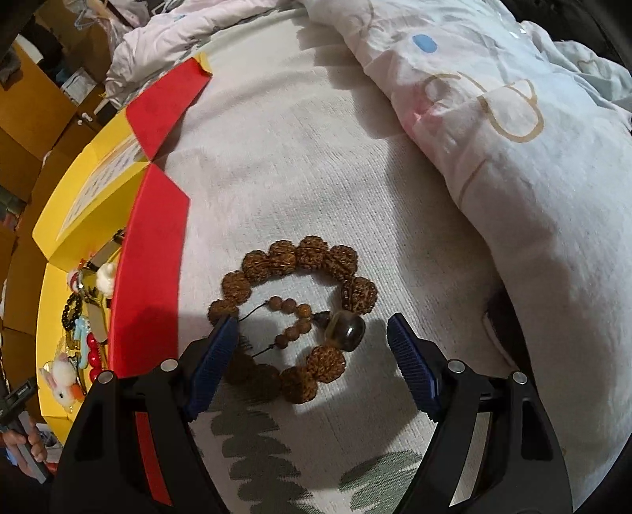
Question: Looking at this photo, what's the depth of the spot at pixel <289, 214>? (in cm) A rough figure will do.
Answer: 15 cm

Question: how far between the spot at pixel <300, 159> and the spot at pixel <245, 157>
(in cm) A rough figure will do.
Answer: 5 cm

Question: Estimate depth: the spot at pixel <300, 159>. (in cm) A rough figure will do.
Answer: 17 cm

Question: Q: distance between the spot at pixel <176, 423> and the spot at pixel <434, 305>? (in cm) A rough figure will do.
Answer: 13 cm

